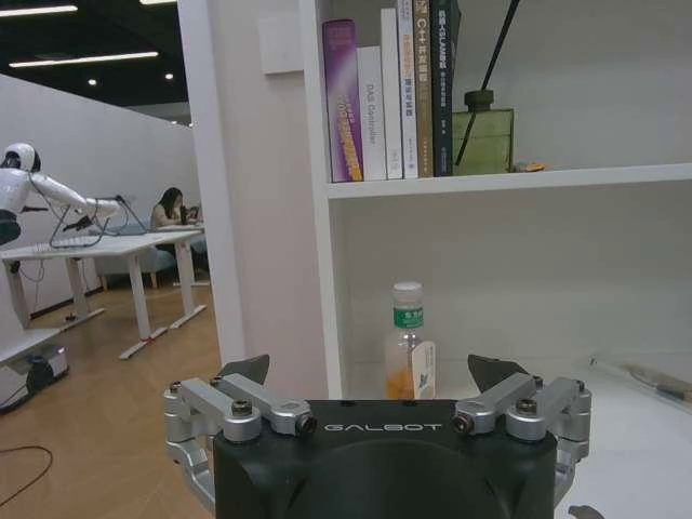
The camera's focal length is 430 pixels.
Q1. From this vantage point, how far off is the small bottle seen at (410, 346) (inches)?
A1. Around 22.6 in

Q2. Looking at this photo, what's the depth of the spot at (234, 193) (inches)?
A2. Around 30.7 in

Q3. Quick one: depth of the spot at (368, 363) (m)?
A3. Around 0.818 m

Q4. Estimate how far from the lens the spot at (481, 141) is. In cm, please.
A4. Around 61.1 cm

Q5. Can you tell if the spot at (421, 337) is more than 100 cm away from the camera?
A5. No

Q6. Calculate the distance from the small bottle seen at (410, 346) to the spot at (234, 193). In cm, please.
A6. Around 43.3 cm

